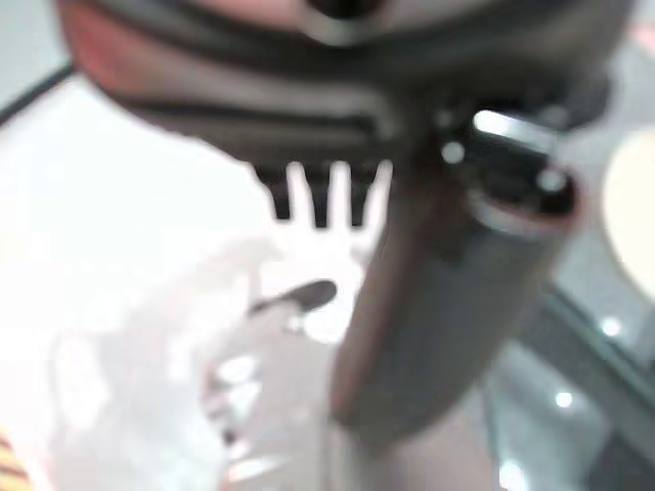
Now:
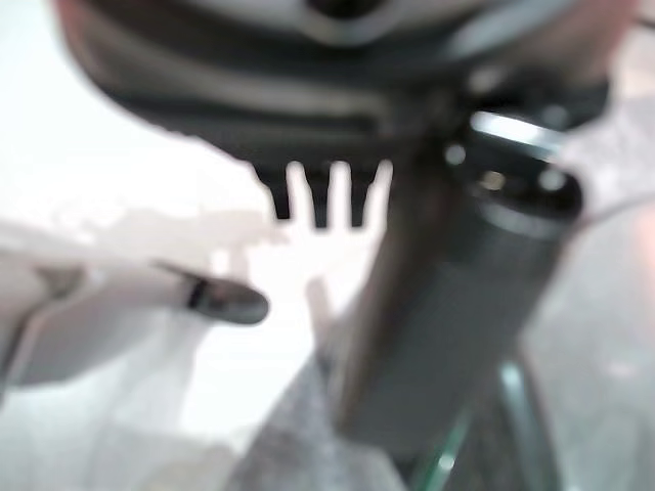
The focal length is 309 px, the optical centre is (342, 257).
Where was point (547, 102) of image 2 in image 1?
on the gripper
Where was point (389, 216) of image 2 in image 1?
on the gripper
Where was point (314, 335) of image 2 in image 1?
hidden
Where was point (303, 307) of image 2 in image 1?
hidden
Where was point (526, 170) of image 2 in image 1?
on the gripper
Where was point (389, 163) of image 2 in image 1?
on the gripper
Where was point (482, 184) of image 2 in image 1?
on the gripper
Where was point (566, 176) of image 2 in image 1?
on the gripper
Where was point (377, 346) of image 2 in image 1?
on the gripper
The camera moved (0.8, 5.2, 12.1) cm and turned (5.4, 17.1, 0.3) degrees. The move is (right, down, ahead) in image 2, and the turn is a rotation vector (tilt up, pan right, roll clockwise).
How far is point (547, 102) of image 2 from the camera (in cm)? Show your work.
Same point in image 1: it moves with the camera, so can't triangulate
Estimated depth ≈ 4.7 cm
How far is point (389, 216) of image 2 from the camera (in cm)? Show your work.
Same point in image 1: it moves with the camera, so can't triangulate
Estimated depth ≈ 6.6 cm
